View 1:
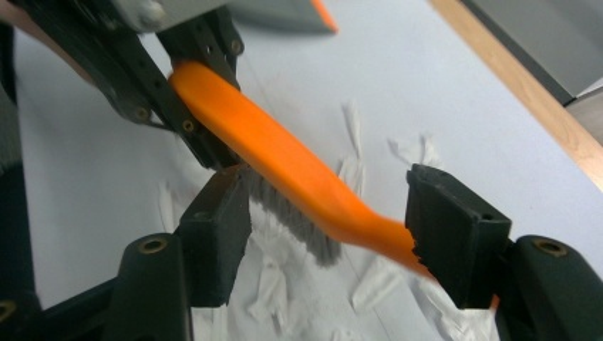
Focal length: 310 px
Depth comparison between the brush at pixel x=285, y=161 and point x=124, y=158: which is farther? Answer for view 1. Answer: Between the brush at pixel x=285, y=161 and point x=124, y=158, the one lying at greater depth is point x=124, y=158.
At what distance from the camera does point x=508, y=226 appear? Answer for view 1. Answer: Point x=508, y=226 is at a depth of 2.7 in.
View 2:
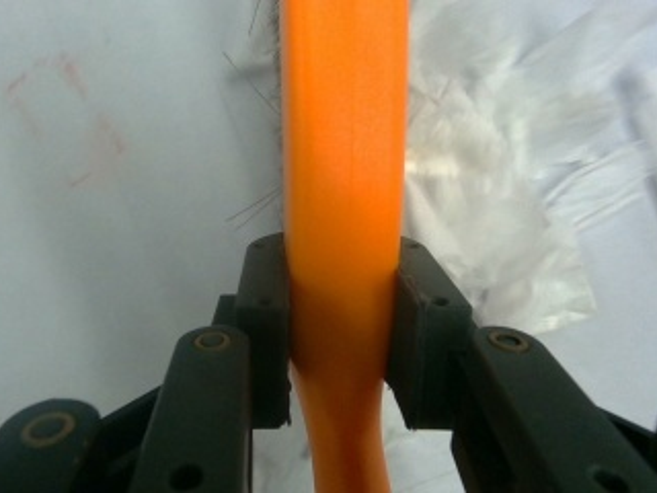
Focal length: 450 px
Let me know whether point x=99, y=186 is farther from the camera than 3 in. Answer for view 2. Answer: Yes.
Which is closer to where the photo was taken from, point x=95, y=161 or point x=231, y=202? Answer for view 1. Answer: Comparing point x=95, y=161 with point x=231, y=202, the nearer to the camera is point x=231, y=202.
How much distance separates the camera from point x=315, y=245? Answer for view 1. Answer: From where the picture was taken, point x=315, y=245 is about 9.5 in away.
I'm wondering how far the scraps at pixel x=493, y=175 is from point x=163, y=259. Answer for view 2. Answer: Point x=163, y=259 and the scraps at pixel x=493, y=175 sit about 4.7 in from each other.
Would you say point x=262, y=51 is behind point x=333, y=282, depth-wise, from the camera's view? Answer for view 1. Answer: Yes.
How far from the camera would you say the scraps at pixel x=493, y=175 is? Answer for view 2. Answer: Seen from the camera, the scraps at pixel x=493, y=175 lies at a depth of 6.3 in.
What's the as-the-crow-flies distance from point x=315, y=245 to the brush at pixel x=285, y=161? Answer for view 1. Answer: The straight-line distance between point x=315, y=245 and the brush at pixel x=285, y=161 is 5.3 in.
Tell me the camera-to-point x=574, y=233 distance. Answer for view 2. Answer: Point x=574, y=233 has a depth from the camera of 6.2 in.
